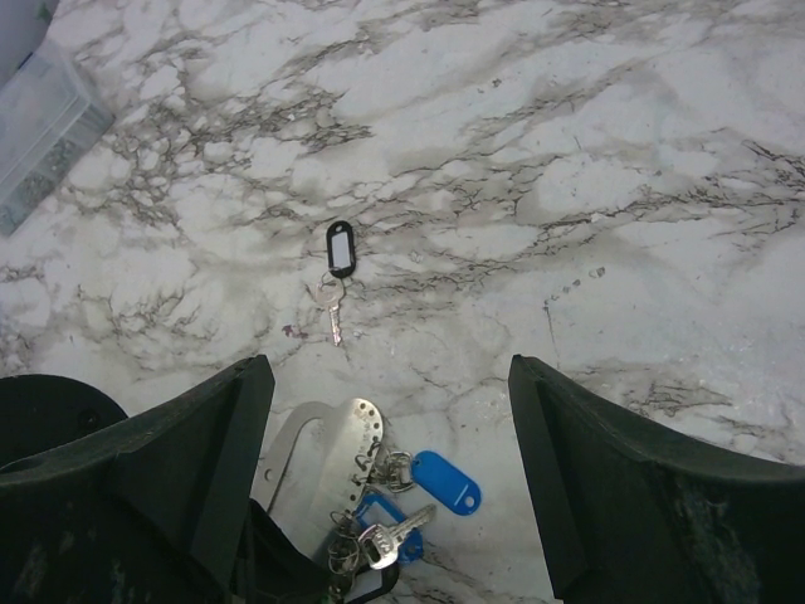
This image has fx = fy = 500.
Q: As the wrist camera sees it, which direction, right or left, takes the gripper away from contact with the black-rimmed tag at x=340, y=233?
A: Right.
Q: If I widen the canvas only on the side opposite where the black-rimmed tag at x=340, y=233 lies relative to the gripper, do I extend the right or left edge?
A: Right.
